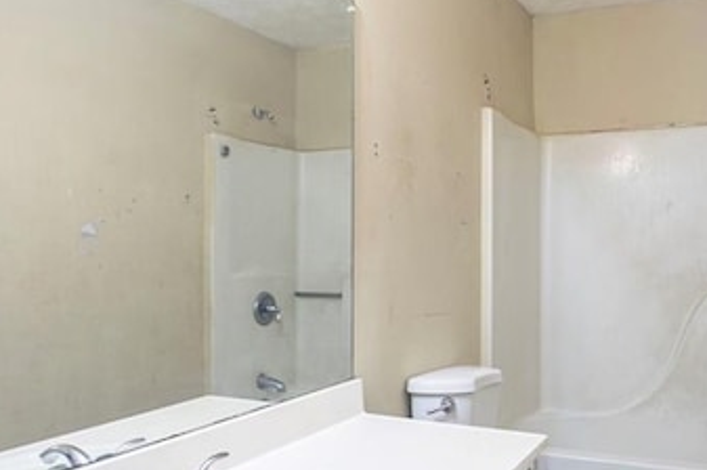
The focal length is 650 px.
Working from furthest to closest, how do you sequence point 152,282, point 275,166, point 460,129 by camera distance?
point 460,129 > point 275,166 > point 152,282

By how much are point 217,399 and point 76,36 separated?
71 centimetres

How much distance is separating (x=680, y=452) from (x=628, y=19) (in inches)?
76.9

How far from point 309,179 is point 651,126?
74.3 inches

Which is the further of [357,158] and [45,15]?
[357,158]

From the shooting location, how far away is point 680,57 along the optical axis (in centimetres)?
274

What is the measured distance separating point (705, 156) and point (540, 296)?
38.6 inches

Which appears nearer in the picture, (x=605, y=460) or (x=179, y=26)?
(x=179, y=26)

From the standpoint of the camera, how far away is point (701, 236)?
2.70 m

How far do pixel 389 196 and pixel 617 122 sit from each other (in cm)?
155

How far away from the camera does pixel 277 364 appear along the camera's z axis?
5.08 feet

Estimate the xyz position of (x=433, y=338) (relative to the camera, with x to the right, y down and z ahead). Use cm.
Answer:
(27, 34, 211)

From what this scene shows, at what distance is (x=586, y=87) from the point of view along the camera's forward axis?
2.94 m

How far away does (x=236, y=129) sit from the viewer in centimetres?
149

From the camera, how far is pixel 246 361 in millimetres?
1475

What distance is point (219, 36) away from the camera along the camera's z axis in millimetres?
1445

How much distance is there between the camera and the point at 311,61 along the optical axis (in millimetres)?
1652

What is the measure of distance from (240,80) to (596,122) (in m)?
2.00

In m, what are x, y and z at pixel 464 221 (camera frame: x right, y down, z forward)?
(0.41, -0.05, 2.34)

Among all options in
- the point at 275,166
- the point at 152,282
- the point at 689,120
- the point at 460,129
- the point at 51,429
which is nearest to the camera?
the point at 51,429

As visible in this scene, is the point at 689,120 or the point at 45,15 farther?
the point at 689,120

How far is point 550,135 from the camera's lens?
3033 mm

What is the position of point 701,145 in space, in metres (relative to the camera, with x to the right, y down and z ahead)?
(1.54, -0.40, 2.70)
